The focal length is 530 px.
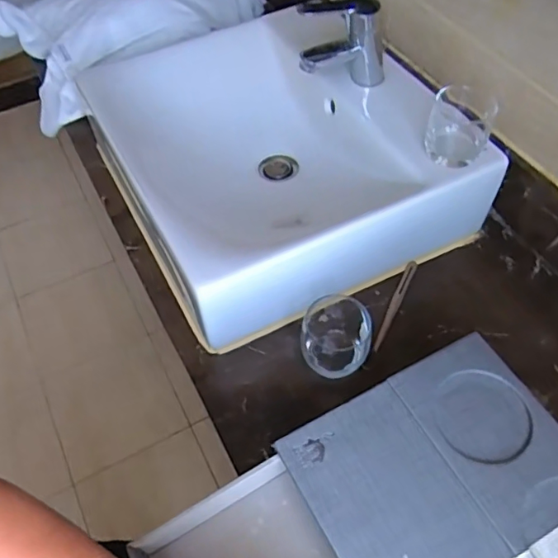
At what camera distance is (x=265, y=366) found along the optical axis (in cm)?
64.8

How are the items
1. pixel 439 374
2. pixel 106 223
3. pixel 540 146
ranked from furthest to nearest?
1. pixel 106 223
2. pixel 540 146
3. pixel 439 374

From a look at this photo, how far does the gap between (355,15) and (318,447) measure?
21.64 inches

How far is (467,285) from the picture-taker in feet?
2.344

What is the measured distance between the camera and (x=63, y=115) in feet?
3.015

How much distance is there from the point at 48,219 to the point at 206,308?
1.218 m

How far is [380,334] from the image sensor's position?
0.677 metres

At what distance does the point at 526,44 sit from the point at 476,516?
571 millimetres

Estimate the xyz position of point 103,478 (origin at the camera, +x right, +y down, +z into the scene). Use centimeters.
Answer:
(-41.4, 47.1, 123.2)

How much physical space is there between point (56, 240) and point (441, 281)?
4.062 ft

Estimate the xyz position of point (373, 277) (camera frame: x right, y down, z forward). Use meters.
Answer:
(0.127, -0.001, 0.711)

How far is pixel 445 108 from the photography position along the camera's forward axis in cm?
66.0

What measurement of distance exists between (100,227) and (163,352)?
17.76 inches

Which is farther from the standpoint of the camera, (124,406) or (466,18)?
(124,406)

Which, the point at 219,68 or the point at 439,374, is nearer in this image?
the point at 439,374

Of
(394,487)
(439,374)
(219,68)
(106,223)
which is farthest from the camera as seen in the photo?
(106,223)

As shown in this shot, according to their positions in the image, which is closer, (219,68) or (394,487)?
(394,487)

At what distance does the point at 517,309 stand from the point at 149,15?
29.79 inches

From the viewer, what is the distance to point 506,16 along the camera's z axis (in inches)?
27.34

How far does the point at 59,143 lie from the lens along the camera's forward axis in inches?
67.72

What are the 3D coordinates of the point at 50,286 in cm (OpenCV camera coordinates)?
(-66.2, 2.1, 152.8)

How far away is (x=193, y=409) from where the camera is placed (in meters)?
1.291

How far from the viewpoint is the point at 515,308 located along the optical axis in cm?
69.2
